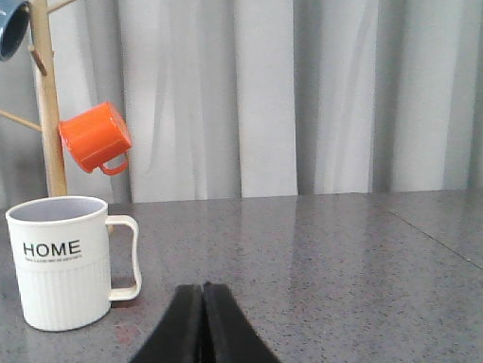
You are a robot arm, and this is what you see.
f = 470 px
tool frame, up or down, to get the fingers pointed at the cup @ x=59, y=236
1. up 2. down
2.
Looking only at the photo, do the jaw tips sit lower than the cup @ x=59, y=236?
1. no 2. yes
2.
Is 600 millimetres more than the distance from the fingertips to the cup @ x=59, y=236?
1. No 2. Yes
2.
